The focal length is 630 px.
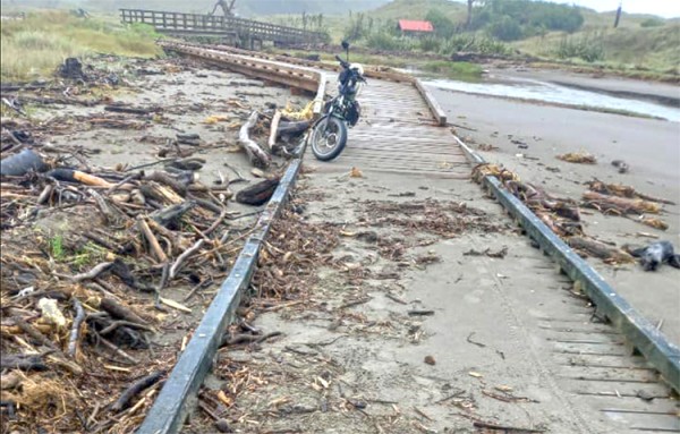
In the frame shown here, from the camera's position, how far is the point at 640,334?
3904 millimetres

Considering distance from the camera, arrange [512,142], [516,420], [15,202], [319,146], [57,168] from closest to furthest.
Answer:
[15,202], [516,420], [57,168], [319,146], [512,142]

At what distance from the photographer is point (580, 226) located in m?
7.77

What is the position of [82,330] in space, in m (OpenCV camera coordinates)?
(-1.44, 0.63, 3.49)

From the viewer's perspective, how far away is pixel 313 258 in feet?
17.3

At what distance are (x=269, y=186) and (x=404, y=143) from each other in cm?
365

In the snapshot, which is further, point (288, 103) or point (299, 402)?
point (288, 103)

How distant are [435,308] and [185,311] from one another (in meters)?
1.80

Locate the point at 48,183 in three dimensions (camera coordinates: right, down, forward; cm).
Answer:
(-216, -25, 463)

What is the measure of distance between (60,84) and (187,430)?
1163cm

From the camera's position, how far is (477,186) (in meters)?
8.09

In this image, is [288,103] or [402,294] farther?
[288,103]

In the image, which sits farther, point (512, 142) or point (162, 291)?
point (512, 142)

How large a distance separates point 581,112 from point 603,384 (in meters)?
20.9

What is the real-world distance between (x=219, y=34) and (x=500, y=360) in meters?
39.9

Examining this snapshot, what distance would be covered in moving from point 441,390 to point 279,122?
8.69m

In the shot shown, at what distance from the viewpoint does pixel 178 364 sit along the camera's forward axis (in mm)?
3223

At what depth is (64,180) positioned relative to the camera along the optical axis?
5020 millimetres

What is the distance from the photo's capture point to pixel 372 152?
958cm

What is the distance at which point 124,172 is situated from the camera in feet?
20.7

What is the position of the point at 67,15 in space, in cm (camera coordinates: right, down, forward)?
(-217, -160, 498)

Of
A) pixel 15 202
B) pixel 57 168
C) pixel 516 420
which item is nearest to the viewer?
pixel 15 202

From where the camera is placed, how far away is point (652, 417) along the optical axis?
329 cm
